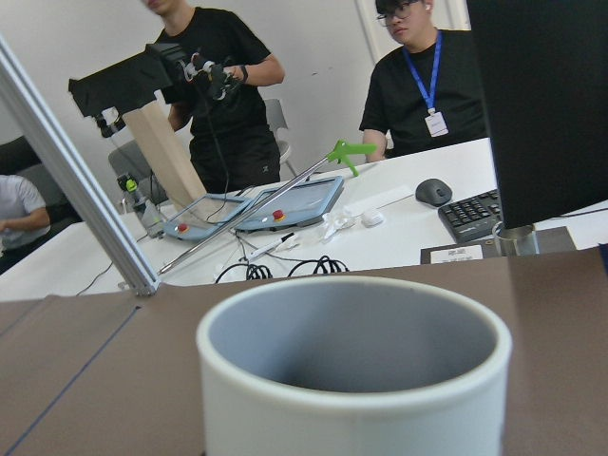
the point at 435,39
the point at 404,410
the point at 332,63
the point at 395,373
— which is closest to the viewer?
the point at 404,410

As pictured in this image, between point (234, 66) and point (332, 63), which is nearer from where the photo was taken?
point (234, 66)

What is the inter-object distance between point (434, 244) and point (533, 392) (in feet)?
1.53

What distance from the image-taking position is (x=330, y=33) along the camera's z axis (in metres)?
2.35

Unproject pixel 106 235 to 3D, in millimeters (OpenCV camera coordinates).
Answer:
(-375, 16, 832)

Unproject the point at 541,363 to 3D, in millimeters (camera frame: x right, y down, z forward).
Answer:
(249, 144, 461)

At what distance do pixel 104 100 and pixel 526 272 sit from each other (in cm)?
136.9

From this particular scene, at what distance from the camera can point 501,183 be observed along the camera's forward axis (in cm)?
57.9

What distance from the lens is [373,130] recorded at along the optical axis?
5.784 feet

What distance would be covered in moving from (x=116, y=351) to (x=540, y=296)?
682mm

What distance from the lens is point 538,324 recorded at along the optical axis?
504mm

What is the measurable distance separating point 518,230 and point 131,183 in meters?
1.17

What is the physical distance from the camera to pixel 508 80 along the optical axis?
511 millimetres

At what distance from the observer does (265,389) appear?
0.10 m

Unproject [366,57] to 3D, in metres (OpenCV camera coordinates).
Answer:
(0.330, -0.914, 2.376)

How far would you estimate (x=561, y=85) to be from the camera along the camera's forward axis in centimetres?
51.5

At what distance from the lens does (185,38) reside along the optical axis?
1703mm

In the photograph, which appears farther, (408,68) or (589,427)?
(408,68)

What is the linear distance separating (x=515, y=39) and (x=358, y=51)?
79.41 inches

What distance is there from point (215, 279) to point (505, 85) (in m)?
0.78

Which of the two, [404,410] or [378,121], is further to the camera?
[378,121]

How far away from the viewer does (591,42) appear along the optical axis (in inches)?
19.39

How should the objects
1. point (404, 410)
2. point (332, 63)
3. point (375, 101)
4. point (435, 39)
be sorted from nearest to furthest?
point (404, 410), point (435, 39), point (375, 101), point (332, 63)
